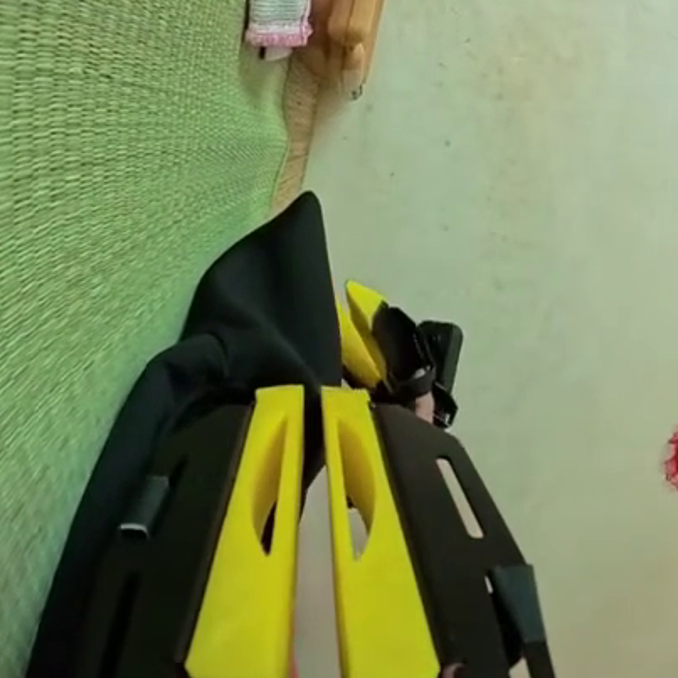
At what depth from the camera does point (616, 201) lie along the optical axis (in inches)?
30.98

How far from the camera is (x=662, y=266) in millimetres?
827

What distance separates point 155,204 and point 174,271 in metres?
0.056

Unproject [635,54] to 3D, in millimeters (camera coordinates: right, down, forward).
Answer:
(526, -524, 682)

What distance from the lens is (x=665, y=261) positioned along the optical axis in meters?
0.822

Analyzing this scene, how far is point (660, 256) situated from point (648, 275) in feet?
0.147

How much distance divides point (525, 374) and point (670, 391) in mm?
378

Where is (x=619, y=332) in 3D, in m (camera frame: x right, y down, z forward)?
(0.578, -0.029, 0.888)

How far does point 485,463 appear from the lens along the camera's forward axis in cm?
104.1

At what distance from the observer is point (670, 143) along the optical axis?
0.737 m

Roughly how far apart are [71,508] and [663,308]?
1057 millimetres

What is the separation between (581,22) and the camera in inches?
26.40

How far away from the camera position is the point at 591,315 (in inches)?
34.51

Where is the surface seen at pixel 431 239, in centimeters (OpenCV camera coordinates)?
(16.5, -17.9, 83.6)

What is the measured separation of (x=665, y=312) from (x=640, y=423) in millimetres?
276

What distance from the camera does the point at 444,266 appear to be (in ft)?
2.801

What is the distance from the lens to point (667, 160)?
2.458ft
